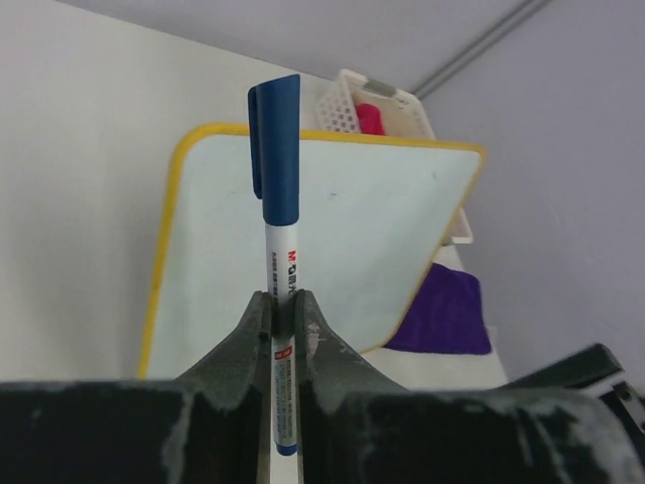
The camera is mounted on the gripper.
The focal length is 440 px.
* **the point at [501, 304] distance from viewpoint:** 873 mm.
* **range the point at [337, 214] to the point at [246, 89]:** 375 mm.
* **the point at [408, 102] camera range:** 805 mm.
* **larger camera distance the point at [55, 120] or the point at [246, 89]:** The point at [246, 89].
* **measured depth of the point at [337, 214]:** 359 mm.
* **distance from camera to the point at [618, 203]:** 733 mm.
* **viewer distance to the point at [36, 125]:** 418 mm.
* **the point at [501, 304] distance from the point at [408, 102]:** 426 mm.
